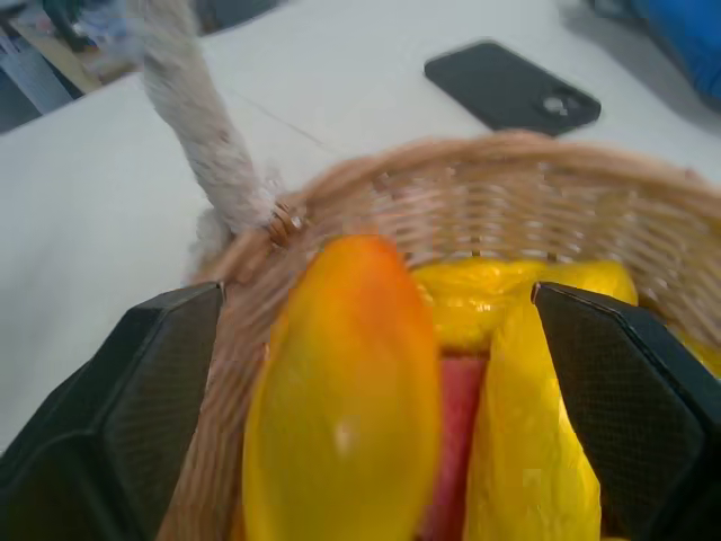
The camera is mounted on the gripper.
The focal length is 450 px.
[request] Estimate how far from the lens the orange-yellow mango near x=344, y=395 is.
[reply] Around 11.4 cm
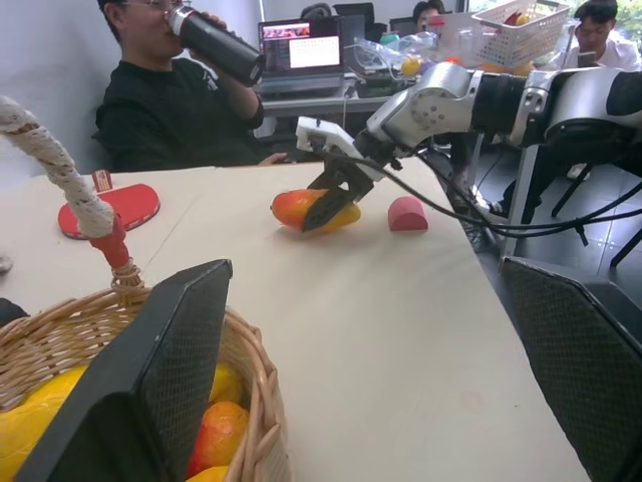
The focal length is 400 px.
[request] Estimate how far from the lens point x=533, y=41 is.
[reply] Around 115.8 cm
